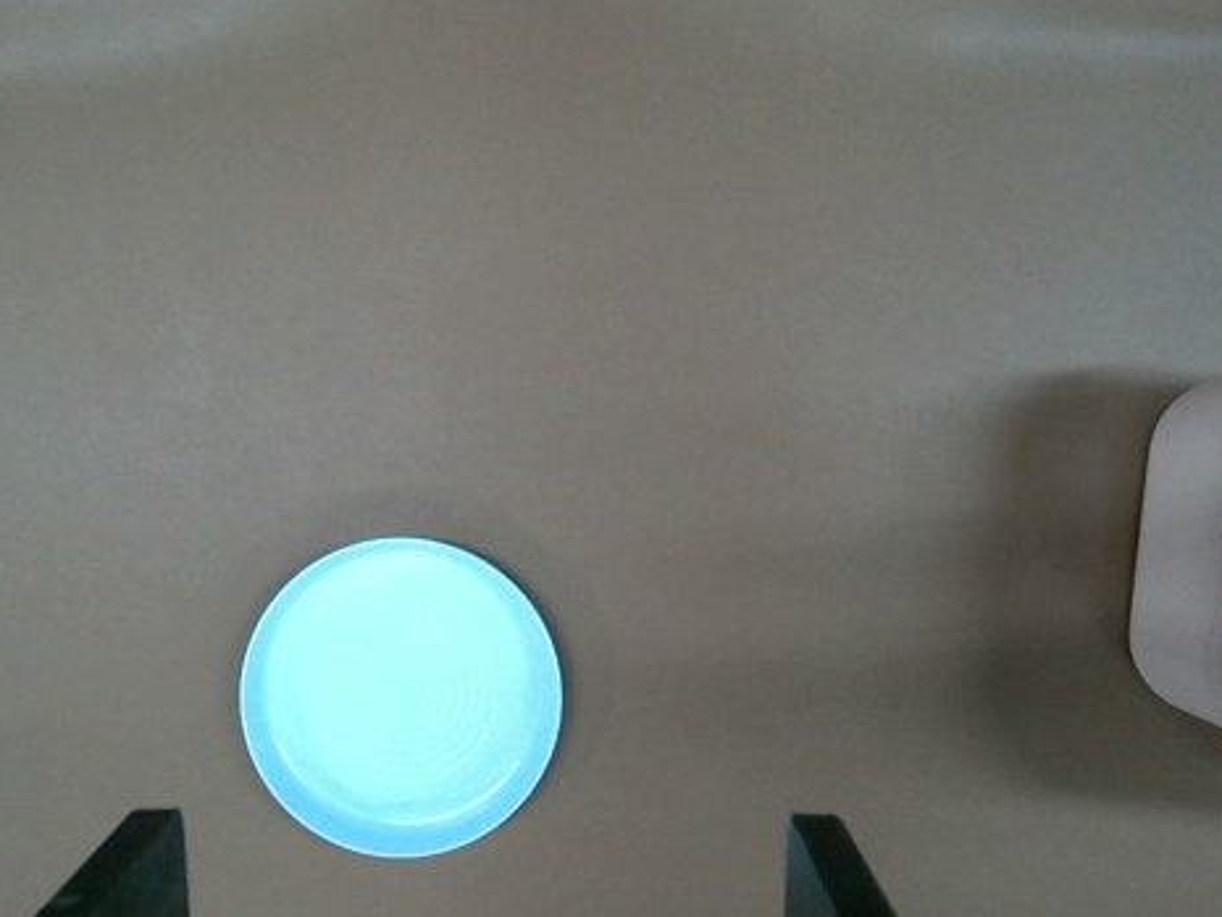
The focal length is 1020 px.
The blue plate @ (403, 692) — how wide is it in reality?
~0.188m

